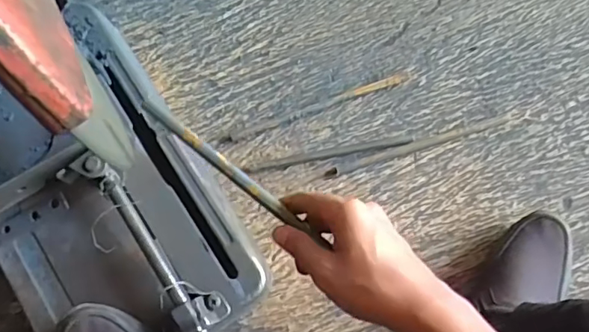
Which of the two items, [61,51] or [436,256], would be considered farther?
[436,256]

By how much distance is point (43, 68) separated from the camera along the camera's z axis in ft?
0.87

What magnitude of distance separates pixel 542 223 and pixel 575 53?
0.27m

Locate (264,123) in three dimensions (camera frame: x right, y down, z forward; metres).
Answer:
(-0.041, -0.058, 0.709)

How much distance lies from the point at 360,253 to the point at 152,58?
508mm

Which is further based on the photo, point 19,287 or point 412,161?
point 412,161

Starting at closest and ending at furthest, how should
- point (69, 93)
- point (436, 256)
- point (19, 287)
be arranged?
1. point (69, 93)
2. point (19, 287)
3. point (436, 256)

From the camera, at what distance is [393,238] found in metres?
0.36

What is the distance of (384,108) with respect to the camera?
71.2 centimetres

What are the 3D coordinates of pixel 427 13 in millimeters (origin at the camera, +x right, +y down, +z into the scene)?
(190, -218, 744)

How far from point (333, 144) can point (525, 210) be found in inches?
10.47

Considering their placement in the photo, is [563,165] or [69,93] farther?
[563,165]

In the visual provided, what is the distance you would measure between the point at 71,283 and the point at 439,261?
0.45 meters

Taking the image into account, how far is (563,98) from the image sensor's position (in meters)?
0.71

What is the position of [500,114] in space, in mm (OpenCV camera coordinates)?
(281, -71, 707)

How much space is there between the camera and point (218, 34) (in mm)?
744

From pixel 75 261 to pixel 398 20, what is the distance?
21.00 inches

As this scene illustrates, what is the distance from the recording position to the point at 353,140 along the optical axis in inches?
27.70

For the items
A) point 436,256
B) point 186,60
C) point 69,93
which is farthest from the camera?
point 186,60

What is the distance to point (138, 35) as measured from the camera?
74.4cm

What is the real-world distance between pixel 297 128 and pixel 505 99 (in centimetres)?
29.0

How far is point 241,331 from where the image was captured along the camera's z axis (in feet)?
2.13

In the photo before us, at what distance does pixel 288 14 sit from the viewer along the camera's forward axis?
748mm
